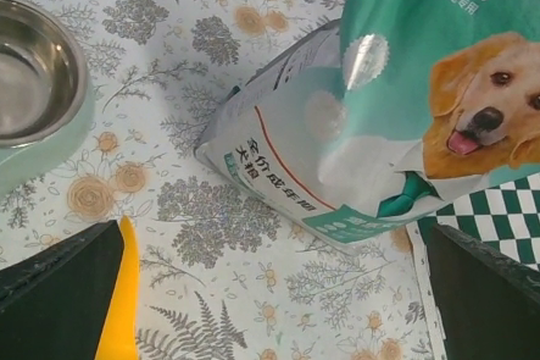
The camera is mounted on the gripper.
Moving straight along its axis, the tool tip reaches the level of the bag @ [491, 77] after 7.5 inches.
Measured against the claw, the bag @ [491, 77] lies right.
